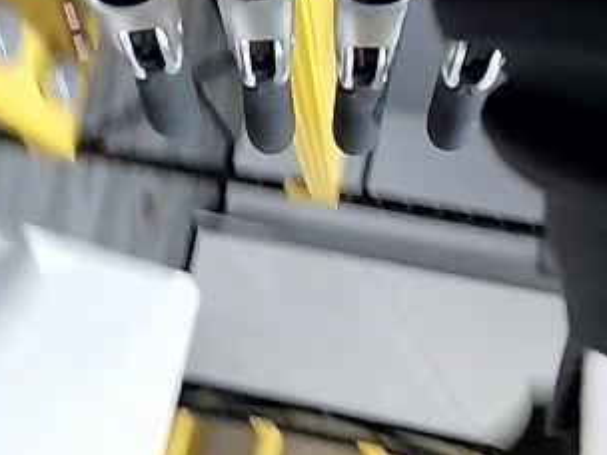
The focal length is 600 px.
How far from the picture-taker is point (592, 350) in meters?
0.12

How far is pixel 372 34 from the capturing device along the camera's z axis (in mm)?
144

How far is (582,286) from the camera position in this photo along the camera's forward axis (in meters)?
0.10

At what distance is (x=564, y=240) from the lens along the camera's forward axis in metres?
0.08

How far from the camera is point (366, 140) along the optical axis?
203 millimetres
